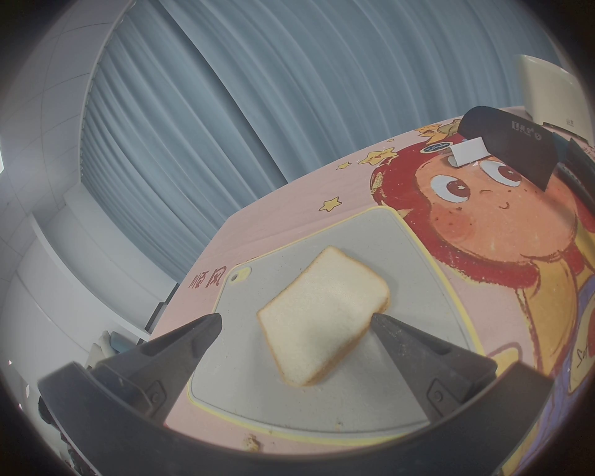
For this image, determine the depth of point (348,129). 719 mm
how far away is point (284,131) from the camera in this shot 792 mm
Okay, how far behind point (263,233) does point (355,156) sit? 52 mm
